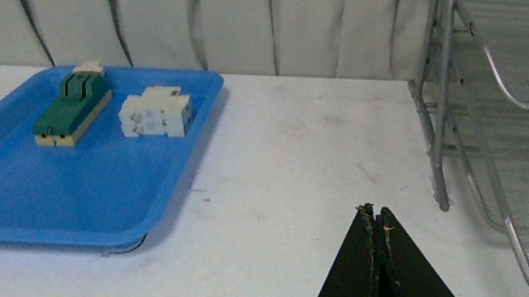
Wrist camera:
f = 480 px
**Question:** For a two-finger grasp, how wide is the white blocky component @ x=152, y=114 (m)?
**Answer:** 0.083 m, roughly.

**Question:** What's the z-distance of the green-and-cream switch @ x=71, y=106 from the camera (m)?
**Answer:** Close to 0.596 m.

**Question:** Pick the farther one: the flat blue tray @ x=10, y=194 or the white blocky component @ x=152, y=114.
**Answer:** The white blocky component sits farther back.

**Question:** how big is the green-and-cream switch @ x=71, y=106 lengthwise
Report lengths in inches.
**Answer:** That's around 4.8 in.

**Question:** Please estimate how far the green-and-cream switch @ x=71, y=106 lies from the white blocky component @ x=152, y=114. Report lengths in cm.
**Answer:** They're about 10.9 cm apart.

